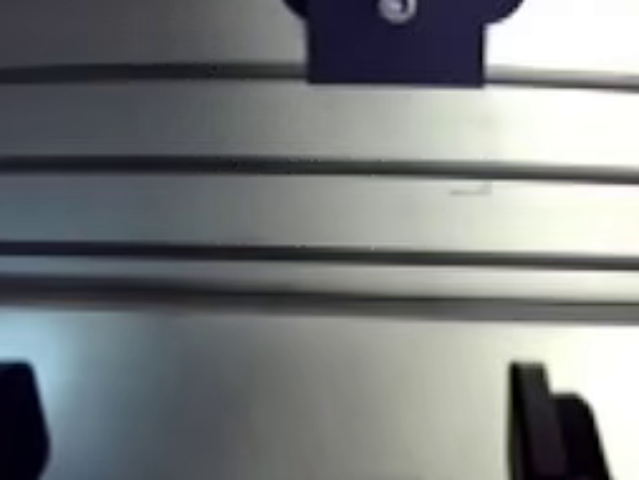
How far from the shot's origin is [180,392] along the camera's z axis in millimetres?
552

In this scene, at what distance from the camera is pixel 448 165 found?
1.613ft

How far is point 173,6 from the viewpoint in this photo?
46.8 centimetres

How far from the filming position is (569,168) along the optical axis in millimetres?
486

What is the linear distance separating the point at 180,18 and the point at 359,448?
0.263 meters

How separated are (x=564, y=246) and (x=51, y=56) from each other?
286 millimetres

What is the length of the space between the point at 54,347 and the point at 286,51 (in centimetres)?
21.7

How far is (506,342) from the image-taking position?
51.5 centimetres

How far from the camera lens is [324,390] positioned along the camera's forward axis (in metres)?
0.543

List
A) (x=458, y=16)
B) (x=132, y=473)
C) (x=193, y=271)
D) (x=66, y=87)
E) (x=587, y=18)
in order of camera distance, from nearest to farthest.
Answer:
(x=458, y=16) → (x=587, y=18) → (x=66, y=87) → (x=193, y=271) → (x=132, y=473)

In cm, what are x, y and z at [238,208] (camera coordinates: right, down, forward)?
(-4.2, -1.7, 50.9)

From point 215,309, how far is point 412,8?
0.711 ft

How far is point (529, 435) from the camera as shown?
13.6 cm

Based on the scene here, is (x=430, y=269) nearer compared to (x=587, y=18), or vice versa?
(x=587, y=18)

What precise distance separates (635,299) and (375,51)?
0.217 metres

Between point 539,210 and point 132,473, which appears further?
point 132,473

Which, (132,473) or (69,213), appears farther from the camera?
(132,473)

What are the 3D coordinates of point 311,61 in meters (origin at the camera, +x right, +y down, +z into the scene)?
(-0.004, -0.074, 0.400)

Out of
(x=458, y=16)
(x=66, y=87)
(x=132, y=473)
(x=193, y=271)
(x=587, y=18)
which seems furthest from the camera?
(x=132, y=473)

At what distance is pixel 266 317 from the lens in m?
0.526

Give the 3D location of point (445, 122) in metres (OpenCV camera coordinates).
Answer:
(0.063, -0.059, 0.479)

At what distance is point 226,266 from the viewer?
1.729ft

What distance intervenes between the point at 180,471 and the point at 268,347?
10.8 cm
